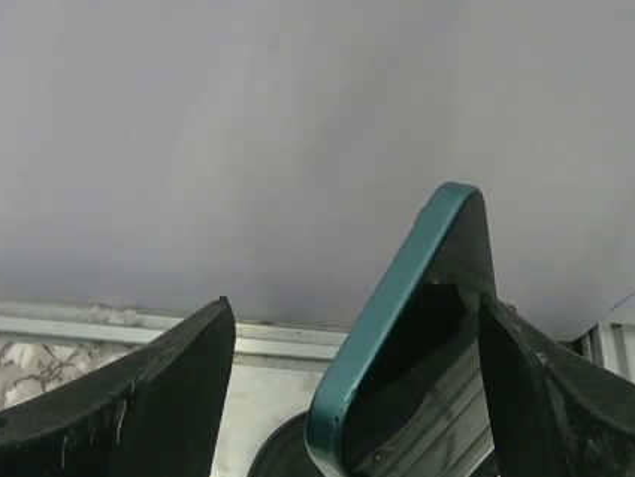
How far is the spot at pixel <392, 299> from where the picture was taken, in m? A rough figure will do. 0.11
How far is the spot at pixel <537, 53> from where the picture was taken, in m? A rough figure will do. 0.20
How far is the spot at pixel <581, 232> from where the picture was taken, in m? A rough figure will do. 0.30
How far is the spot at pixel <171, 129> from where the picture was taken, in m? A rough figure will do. 0.26
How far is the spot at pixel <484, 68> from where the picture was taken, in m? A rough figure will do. 0.21
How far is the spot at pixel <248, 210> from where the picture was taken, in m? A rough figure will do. 0.31
